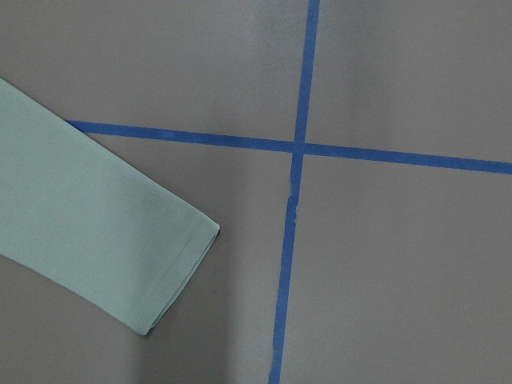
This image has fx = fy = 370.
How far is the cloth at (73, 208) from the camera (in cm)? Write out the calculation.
True size ≈ 13.2 cm
Opposite edges: (34, 269), (111, 153)
Size in pixels = √((111 − 34)² + (269 − 153)²) = 139 px
Depth = focal length × true size ÷ size in pixels = 370 × 13.2 ÷ 139 = 35.1 cm
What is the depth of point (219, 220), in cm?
34.1
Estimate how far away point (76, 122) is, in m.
0.346
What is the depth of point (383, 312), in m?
0.335
